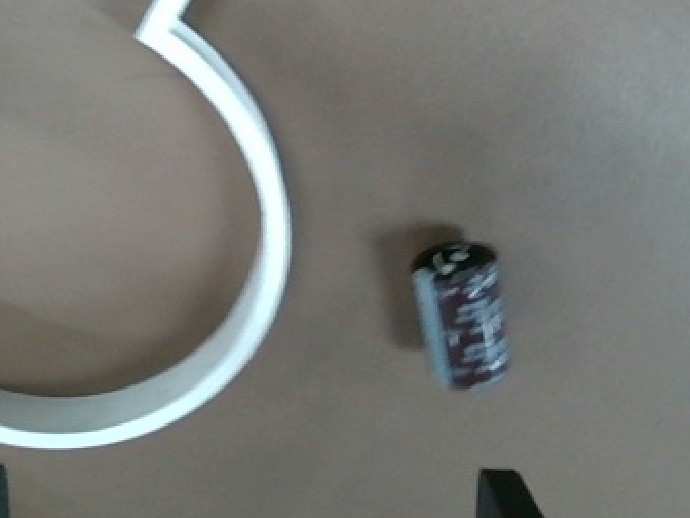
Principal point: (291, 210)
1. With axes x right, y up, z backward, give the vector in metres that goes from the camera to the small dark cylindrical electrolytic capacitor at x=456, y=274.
(0.057, -0.022, -0.273)
